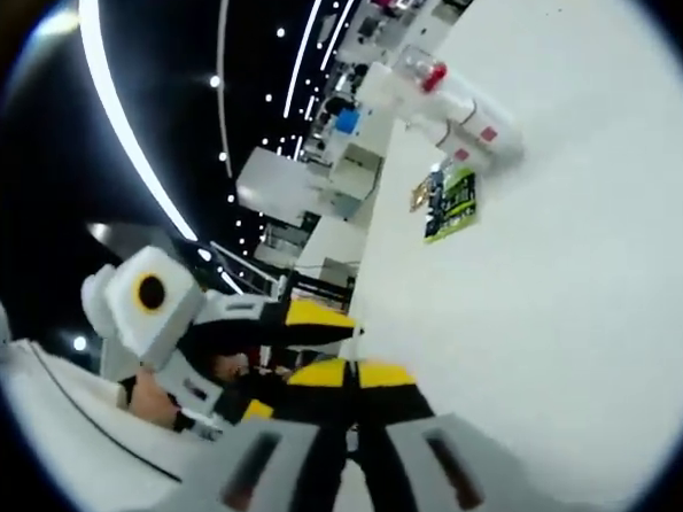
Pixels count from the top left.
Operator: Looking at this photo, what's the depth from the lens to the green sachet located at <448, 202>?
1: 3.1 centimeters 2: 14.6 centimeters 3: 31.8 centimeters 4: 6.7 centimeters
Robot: 3
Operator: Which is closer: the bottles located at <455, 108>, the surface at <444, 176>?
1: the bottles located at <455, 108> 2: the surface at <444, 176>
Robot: 1
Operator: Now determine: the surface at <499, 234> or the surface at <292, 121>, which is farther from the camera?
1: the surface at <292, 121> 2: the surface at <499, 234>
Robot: 1
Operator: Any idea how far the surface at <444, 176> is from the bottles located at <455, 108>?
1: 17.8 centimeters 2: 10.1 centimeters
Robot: 1
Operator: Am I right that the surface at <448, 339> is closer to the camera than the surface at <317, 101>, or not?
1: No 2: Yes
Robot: 2
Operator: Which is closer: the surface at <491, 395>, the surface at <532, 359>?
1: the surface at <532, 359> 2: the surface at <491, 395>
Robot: 1
